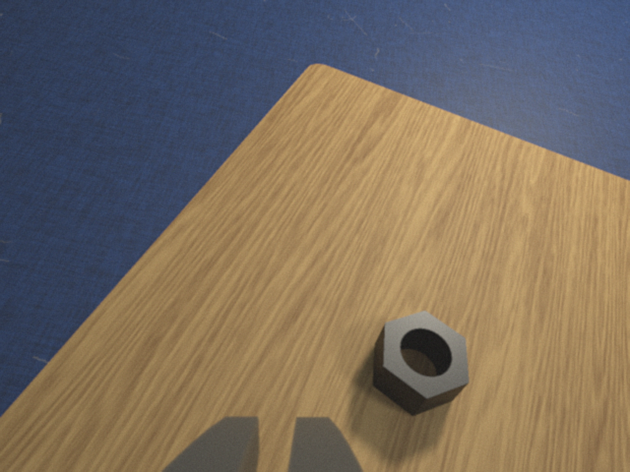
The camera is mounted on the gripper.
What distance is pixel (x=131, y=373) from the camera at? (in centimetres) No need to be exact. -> 23 cm
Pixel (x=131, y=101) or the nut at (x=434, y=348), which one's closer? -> The nut at (x=434, y=348)
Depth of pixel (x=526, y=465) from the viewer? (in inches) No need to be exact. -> 9 in
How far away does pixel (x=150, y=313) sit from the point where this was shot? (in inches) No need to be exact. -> 10 in
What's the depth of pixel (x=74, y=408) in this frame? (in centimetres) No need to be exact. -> 21 cm
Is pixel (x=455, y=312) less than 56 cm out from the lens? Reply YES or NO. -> YES
